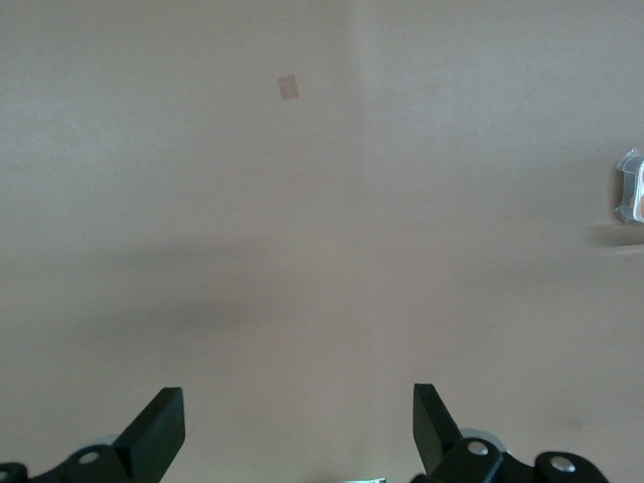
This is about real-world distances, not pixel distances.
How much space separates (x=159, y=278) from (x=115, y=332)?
11.3 centimetres

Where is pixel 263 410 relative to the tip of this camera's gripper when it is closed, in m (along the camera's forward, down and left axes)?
(0.459, 0.201, 0.089)

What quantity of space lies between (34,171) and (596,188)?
0.804 m

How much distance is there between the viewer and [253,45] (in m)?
0.514

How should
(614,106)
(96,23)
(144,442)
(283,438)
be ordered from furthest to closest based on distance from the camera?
(283,438) → (614,106) → (96,23) → (144,442)

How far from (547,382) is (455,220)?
0.318 m

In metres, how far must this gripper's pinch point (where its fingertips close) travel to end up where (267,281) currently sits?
0.423

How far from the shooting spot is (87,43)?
19.96 inches

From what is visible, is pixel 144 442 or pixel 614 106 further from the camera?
pixel 614 106

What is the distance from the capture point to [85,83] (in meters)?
0.516

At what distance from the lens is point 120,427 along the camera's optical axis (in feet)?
2.036

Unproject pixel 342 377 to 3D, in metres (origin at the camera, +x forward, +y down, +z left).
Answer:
(0.616, 0.209, -0.028)

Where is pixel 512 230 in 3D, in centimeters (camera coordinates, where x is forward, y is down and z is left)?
(57.7, -2.2, -27.9)

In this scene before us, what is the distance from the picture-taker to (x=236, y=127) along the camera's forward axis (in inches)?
21.04

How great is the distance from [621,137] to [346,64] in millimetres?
407

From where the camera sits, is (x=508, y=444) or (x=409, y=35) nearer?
(x=409, y=35)

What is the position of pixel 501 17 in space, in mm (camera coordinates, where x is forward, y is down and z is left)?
(517, -305, -236)

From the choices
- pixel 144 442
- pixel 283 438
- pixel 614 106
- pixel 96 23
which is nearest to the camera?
pixel 144 442

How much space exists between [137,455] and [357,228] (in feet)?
1.554

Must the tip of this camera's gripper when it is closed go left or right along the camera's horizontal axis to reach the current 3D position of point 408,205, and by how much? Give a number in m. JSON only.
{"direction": "right", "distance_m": 0.130}

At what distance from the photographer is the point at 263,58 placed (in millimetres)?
518

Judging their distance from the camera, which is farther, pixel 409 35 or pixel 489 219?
pixel 489 219

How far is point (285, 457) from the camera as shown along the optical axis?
25.29 inches

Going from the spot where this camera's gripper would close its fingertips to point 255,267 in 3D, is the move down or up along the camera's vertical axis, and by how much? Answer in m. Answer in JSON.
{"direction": "up", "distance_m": 0.031}

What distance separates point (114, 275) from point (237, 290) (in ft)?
0.599

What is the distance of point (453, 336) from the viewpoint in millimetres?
608

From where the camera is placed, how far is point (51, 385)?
0.602 m
